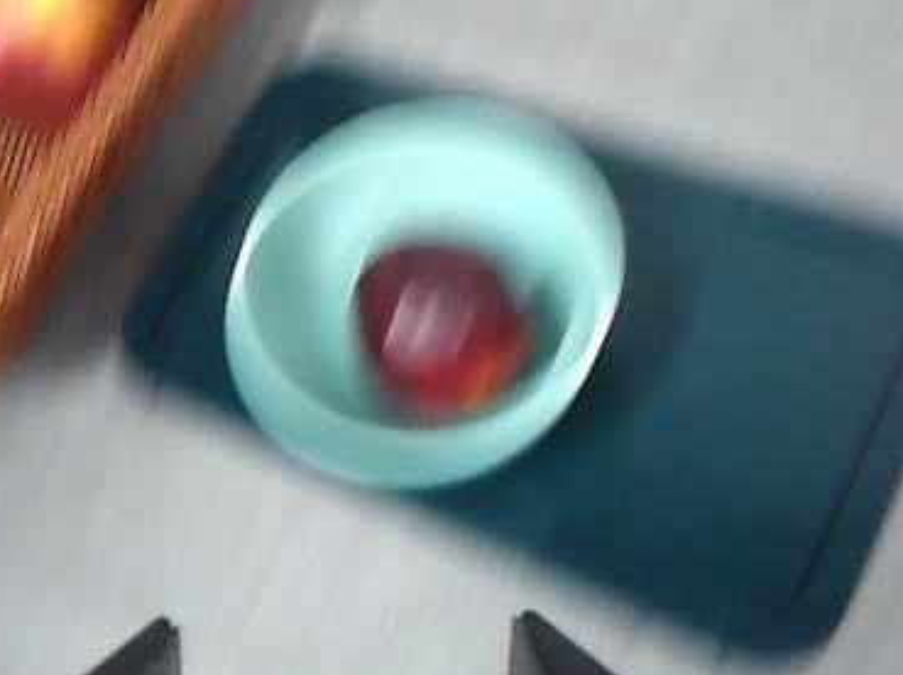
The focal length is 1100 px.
which one's farther from the fingertips, the plum or the tray at pixel (786, 419)?
tray
what move in the camera's directions, left/right, up/down and forward/back, gets the bowl at pixel (299, 328) to where the tray at pixel (786, 419) is? (Unit: cm)
right by 15.7, down by 3.0, back by 1.7
